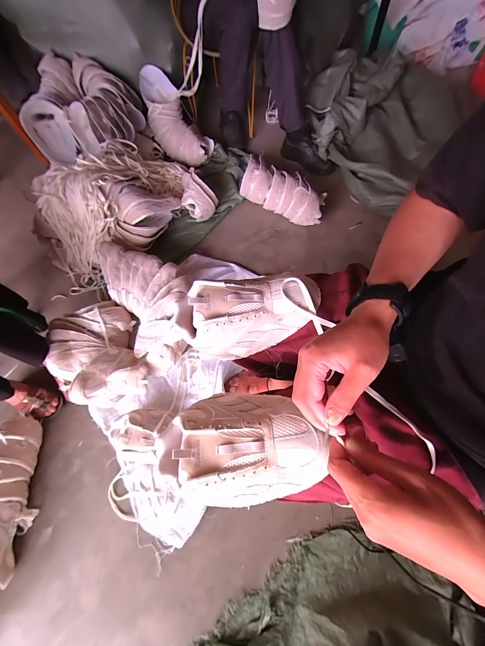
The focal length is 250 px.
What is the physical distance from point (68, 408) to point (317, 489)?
0.85 meters

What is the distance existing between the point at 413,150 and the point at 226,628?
5.190 feet

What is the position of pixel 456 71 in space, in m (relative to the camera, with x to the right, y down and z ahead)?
(0.986, -1.159, 1.158)

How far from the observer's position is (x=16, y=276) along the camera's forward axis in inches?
42.52

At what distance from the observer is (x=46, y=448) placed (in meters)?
0.80

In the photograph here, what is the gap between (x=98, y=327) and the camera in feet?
2.67

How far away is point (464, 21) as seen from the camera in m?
1.02

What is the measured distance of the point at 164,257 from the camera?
1095 mm

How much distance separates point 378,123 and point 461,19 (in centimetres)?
55.6

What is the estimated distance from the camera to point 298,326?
409 mm

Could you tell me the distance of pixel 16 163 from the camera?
1.42 m

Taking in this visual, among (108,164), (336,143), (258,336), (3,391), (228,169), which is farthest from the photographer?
(228,169)

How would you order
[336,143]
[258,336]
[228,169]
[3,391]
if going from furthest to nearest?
[228,169], [336,143], [3,391], [258,336]

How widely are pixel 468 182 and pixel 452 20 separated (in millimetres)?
1481

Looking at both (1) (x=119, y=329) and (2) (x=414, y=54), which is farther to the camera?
(2) (x=414, y=54)

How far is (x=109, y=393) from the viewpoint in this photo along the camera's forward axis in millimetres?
736

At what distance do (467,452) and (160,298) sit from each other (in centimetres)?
78.0

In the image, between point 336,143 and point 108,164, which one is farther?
point 336,143

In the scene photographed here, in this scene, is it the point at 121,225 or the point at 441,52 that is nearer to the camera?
the point at 121,225

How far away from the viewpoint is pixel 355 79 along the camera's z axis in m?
1.13

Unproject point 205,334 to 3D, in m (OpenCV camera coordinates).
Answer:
(-0.058, 0.018, 0.390)

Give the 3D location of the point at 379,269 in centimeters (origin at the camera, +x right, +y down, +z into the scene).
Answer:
(16.3, -6.4, 30.0)

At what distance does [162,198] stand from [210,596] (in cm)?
126.1
